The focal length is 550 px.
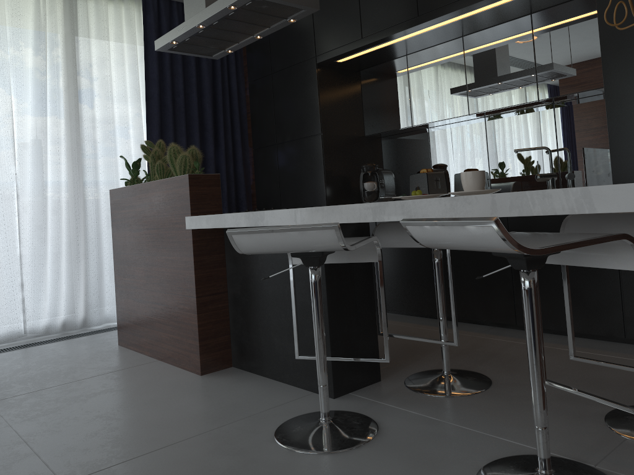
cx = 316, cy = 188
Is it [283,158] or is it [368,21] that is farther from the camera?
[283,158]

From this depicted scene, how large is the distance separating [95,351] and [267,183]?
6.58ft

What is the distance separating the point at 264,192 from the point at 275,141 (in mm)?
472

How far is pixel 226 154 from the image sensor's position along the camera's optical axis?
4789mm

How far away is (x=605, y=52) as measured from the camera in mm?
2626

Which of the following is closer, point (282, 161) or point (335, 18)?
point (335, 18)

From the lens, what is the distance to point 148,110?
4.33 m

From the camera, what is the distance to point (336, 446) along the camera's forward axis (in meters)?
1.70

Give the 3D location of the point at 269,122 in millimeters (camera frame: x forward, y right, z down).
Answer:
(4685, -411, -571)

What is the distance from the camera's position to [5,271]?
366 cm

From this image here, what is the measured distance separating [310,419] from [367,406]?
25 cm

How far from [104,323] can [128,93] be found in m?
1.79

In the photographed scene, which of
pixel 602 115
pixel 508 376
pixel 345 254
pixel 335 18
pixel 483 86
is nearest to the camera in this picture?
pixel 345 254

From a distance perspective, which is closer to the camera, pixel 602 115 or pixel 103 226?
pixel 602 115

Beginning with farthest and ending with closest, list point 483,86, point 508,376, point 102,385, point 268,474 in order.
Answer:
point 483,86
point 102,385
point 508,376
point 268,474

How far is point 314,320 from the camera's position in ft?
6.08

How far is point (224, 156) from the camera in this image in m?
4.71

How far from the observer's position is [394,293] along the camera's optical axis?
368 centimetres

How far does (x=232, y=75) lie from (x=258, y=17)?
1971 millimetres

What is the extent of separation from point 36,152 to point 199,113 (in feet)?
4.24

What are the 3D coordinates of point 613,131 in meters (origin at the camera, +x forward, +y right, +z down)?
(2.61, 1.41, -0.27)

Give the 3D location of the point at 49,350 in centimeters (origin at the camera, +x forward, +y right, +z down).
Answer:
(337, -165, 100)

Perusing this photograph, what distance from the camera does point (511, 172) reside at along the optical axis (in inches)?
147
